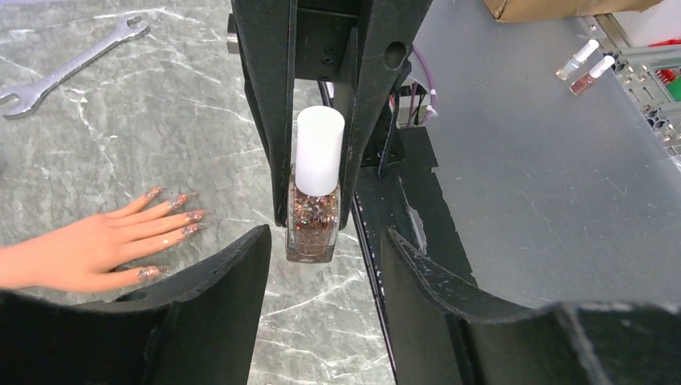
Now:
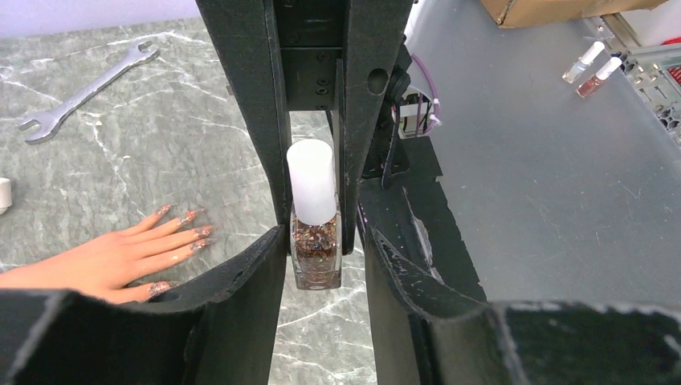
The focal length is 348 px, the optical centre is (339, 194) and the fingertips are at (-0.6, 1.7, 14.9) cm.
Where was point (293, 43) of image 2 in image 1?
[309, 4]
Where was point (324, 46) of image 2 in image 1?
[339, 12]
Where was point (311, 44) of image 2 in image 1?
[327, 8]
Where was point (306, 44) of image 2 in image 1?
[322, 7]
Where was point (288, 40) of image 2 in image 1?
[305, 1]
